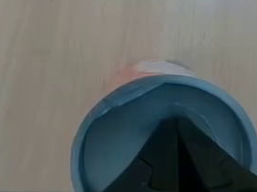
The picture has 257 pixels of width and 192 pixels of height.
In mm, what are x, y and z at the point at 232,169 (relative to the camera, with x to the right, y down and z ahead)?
(23, 16, 68)

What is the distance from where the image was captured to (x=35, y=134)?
0.532 ft

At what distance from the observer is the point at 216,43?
28.9 centimetres

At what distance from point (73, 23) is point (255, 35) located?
0.669ft

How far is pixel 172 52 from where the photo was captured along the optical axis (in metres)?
0.15

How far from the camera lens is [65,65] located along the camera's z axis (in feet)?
0.51

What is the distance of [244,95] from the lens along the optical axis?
0.976 feet

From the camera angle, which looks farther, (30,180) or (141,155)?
(30,180)

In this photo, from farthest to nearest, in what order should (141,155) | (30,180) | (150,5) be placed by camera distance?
(30,180) > (150,5) > (141,155)

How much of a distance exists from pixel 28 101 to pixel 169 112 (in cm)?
8.7

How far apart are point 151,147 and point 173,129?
0.055 ft

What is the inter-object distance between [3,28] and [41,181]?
0.08m

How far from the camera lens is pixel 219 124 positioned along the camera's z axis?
4.08 inches

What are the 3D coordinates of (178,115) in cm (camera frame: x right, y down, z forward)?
(1.7, 0.6, 10.2)

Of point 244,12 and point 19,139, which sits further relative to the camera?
point 244,12

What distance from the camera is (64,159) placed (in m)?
0.16

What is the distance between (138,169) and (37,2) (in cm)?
11.2

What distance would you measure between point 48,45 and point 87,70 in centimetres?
2.3

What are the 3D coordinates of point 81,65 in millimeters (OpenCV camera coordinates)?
(-23, -15, 154)

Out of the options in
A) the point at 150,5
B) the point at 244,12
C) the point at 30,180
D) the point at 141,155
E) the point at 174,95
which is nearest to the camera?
the point at 141,155

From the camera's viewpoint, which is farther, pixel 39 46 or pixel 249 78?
pixel 249 78

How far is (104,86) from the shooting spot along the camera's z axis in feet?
0.51

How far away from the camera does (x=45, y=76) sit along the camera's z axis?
156 mm
